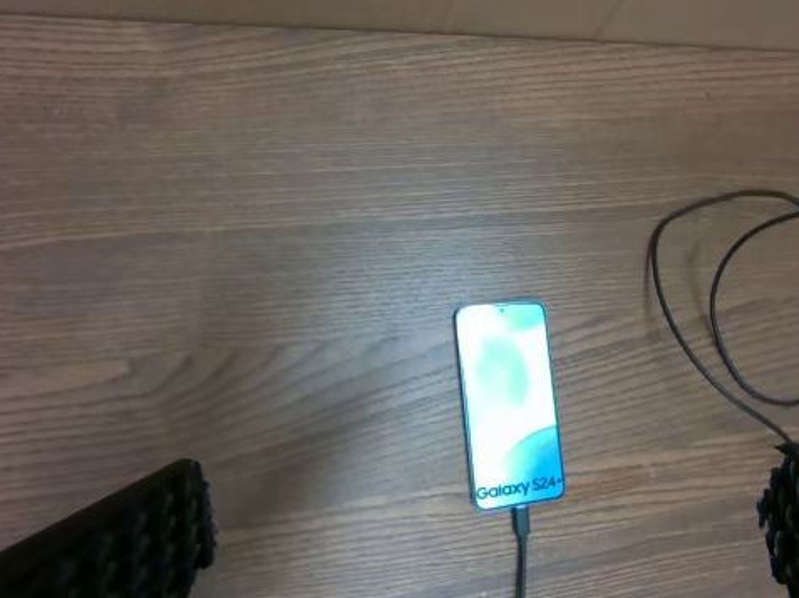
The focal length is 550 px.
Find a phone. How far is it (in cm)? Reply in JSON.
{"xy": [501, 330], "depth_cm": 43.6}
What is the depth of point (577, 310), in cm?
46.5
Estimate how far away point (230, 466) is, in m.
0.38
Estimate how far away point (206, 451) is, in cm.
37.9
